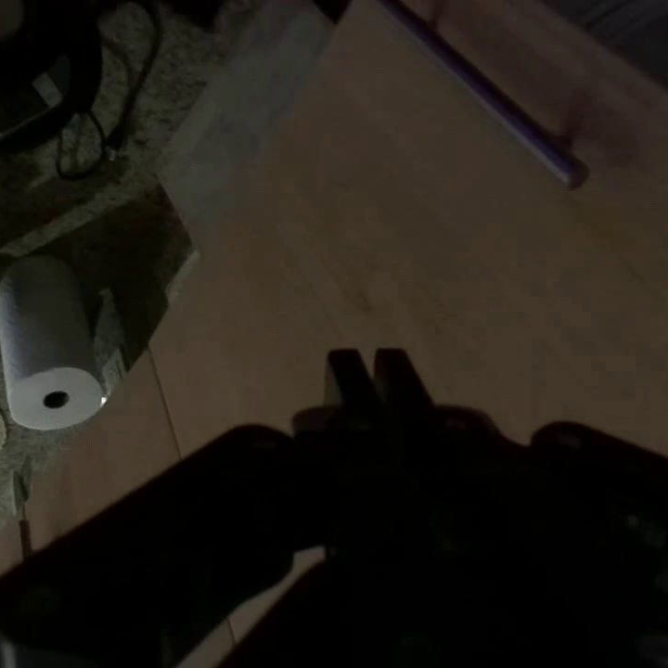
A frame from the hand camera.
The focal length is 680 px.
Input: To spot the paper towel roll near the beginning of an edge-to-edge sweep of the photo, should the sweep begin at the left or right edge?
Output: left
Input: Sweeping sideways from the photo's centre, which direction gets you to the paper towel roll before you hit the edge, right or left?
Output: left
